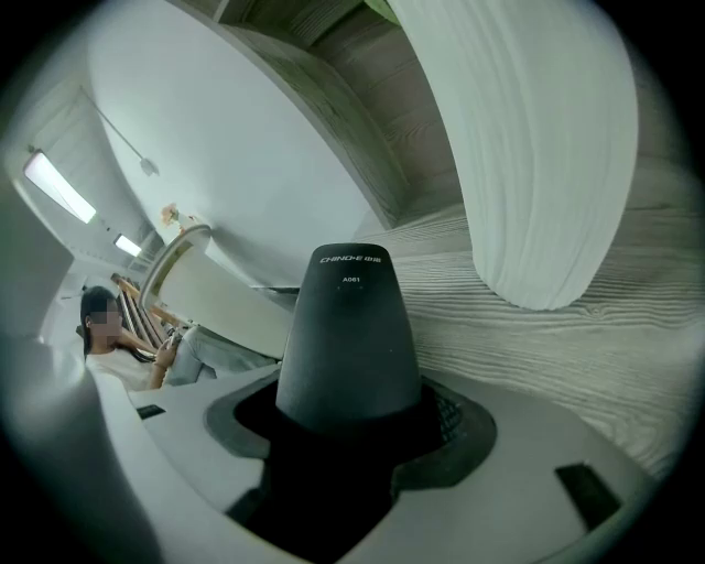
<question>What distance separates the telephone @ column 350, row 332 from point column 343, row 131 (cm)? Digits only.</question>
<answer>19.7</answer>
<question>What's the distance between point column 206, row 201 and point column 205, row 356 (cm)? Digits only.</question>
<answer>71.7</answer>
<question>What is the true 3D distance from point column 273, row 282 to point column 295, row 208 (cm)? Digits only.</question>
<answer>92.1</answer>
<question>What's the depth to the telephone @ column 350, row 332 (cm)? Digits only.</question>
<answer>8.1</answer>
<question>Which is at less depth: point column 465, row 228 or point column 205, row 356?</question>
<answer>point column 465, row 228</answer>
